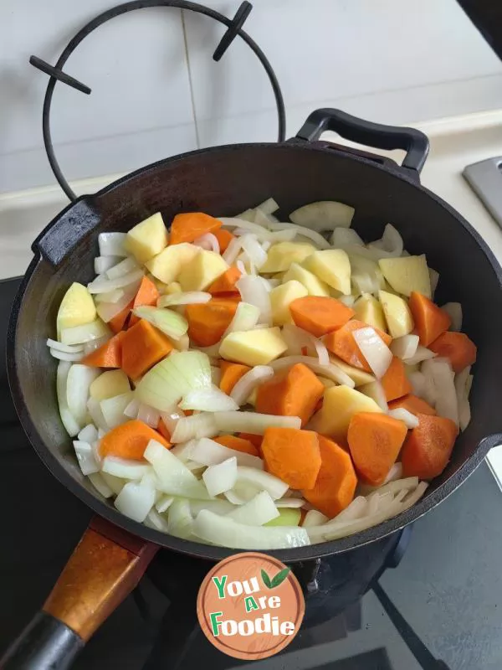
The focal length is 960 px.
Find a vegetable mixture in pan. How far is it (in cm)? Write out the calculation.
Position in the image: (261, 376)
Opposite edges: (60, 366), (468, 386)
Span in the image = sqrt((468 - 60)**2 + (386 - 366)**2) = 408 px
Real span ~ 26.0 cm
Distance = focal length * real span / span in the image = 960 * 26.0 / 408 = 61.2 cm
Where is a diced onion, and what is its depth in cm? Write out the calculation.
Position in the image: (373, 350)
Opposite edges: (361, 328), (385, 373)
Span in the image = sqrt((385 - 361)**2 + (373 - 328)**2) = 51 px
Real span ~ 3.2 cm
Distance = focal length * real span / span in the image = 960 * 3.2 / 51 = 60.2 cm
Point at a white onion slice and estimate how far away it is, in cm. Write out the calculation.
Position in the image: (315, 368)
Opposite edges: (272, 361), (352, 380)
Span in the image = sqrt((352 - 272)**2 + (380 - 361)**2) = 82 px
Real span ~ 5.2 cm
Distance = focal length * real span / span in the image = 960 * 5.2 / 82 = 60.9 cm
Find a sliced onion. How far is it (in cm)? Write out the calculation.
Position in the image: (247, 533)
Opposite edges: (193, 527), (309, 542)
Span in the image = sqrt((309 - 193)**2 + (542 - 527)**2) = 117 px
Real span ~ 6.6 cm
Distance = focal length * real span / span in the image = 960 * 6.6 / 117 = 54.2 cm
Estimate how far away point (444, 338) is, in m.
0.637
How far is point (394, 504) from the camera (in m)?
0.566
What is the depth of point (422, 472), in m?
0.584
